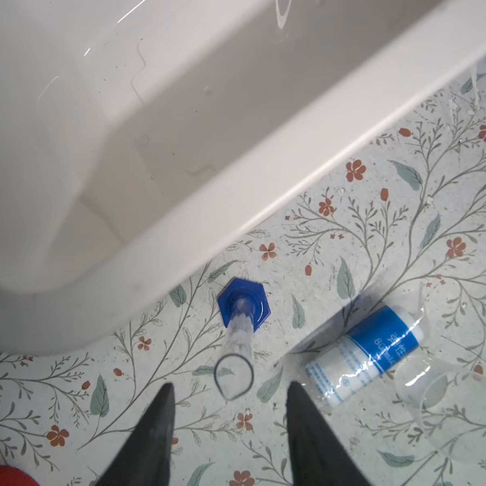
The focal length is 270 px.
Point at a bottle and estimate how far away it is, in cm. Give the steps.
Position in the image: (366, 353)
Edge pixels: (318, 388), (412, 317)
Span in the image = sqrt((412 - 318)^2 + (388 - 317)^2) = 118 px
Physical span ≈ 8.1 cm
Depth = focal length * physical span / span in the image = 270 * 8.1 / 118 = 18.5 cm
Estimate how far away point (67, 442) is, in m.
0.24
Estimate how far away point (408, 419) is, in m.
0.22
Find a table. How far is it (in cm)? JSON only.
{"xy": [430, 252], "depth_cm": 21.7}
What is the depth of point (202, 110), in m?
0.23
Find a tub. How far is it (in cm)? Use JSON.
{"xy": [261, 180], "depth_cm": 5.6}
